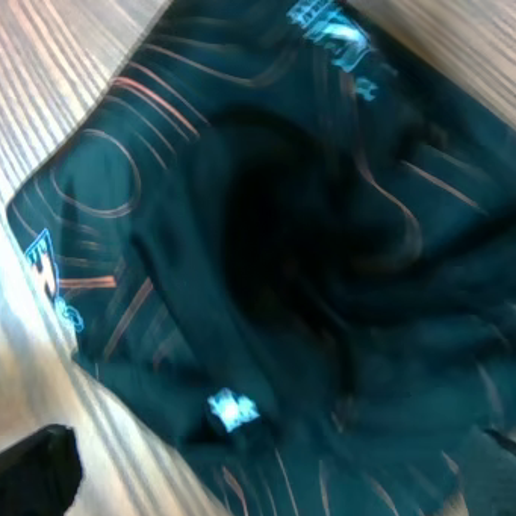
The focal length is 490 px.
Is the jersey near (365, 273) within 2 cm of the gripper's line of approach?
no

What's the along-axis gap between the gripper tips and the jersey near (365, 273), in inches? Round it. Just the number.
4

